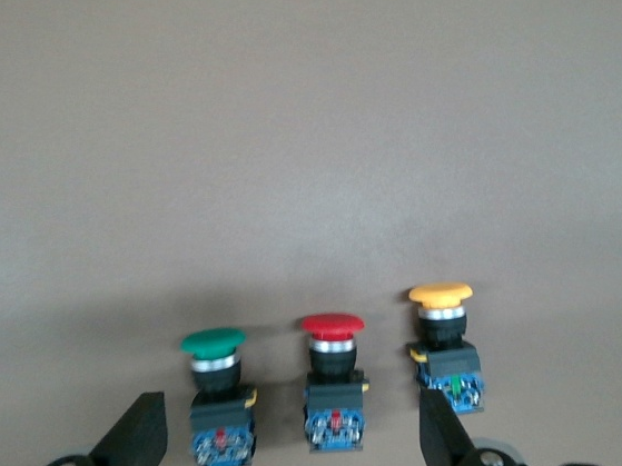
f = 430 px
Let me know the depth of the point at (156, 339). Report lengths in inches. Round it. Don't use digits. eleven inches
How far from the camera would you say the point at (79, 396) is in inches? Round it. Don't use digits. eleven inches
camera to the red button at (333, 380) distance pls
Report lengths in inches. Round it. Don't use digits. ten inches
